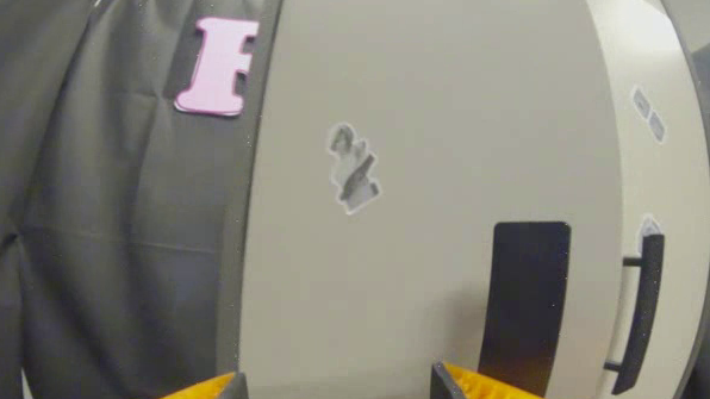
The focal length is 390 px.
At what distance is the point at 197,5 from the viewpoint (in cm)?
108.0

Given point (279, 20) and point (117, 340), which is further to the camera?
point (117, 340)

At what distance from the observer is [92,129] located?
0.86m

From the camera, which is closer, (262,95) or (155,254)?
(262,95)

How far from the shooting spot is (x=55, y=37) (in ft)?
2.58

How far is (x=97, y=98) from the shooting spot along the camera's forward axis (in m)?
0.89

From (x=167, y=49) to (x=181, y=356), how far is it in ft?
3.33

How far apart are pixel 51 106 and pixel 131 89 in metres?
0.26

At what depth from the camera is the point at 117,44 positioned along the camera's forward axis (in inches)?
37.22

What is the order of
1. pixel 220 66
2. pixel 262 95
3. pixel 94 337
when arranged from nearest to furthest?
pixel 262 95, pixel 94 337, pixel 220 66

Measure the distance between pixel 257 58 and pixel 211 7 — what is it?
999mm

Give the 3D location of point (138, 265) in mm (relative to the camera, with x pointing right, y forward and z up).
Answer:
(-529, 820, -191)

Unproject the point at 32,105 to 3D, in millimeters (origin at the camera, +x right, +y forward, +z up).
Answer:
(-888, 741, 285)

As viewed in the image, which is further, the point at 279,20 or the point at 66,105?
the point at 66,105

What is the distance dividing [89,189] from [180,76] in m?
0.46

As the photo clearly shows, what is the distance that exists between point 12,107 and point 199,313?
31.46 inches

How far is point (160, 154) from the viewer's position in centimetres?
91.2

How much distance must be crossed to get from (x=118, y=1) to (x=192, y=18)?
31.2 centimetres

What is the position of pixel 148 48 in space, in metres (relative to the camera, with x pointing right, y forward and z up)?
(-0.646, 0.982, 0.537)

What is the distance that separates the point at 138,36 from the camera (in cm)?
98.0

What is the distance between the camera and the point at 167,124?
0.94 m

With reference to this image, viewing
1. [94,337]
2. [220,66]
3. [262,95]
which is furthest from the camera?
[220,66]

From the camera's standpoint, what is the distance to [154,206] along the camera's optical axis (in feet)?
2.85
